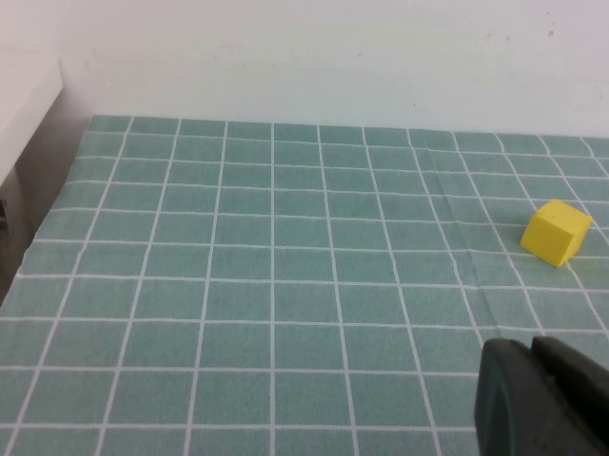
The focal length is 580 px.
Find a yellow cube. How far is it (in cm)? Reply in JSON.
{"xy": [555, 233], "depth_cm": 46.3}
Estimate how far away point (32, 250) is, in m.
0.44
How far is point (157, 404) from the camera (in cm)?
34.4
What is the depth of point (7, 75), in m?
0.52
